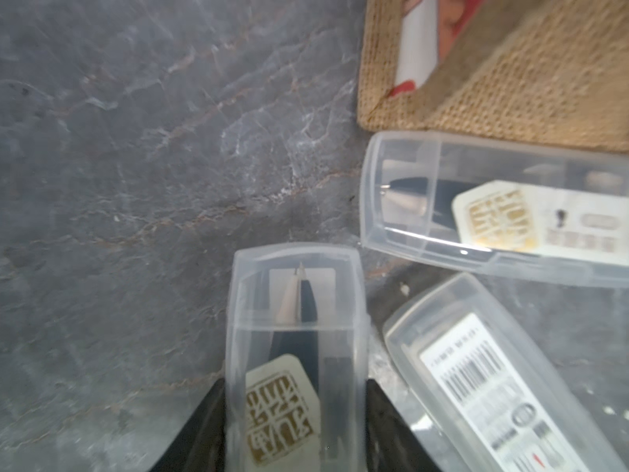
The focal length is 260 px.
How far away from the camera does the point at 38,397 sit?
0.104 m

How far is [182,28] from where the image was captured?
10.5 cm

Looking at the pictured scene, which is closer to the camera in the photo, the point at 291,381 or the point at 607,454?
the point at 291,381

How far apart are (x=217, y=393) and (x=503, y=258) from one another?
10.5cm

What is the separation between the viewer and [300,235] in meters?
0.110

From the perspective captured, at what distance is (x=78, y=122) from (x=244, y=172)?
0.071 meters

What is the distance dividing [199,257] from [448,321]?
3.82 inches

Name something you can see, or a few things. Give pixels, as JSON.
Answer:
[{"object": "clear compass set case", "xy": [296, 319]}]

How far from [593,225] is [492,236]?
35 millimetres

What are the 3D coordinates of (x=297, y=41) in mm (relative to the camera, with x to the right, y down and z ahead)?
(-7, -74, 108)

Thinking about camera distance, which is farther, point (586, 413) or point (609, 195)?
point (586, 413)

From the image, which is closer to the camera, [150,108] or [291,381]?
[291,381]

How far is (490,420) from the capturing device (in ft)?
0.319

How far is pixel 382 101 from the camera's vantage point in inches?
4.17

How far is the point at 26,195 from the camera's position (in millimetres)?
102

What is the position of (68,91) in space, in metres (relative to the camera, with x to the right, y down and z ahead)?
(-0.101, -0.055, 0.102)

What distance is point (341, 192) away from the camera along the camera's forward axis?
11.1cm

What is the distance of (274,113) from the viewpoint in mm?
108
